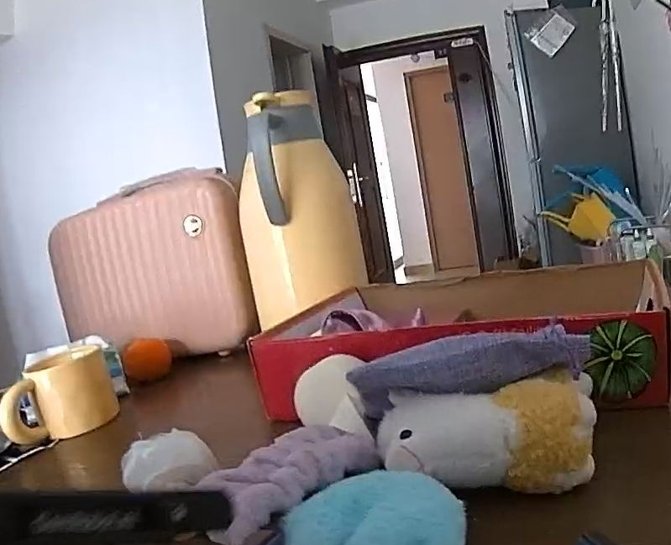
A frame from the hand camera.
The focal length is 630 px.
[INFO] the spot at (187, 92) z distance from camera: 312 centimetres
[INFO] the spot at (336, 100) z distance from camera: 473 centimetres
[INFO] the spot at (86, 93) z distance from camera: 331 centimetres
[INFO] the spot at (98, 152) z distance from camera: 333 centimetres
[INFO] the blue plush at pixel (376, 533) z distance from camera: 25 centimetres
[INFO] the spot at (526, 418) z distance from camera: 30 centimetres
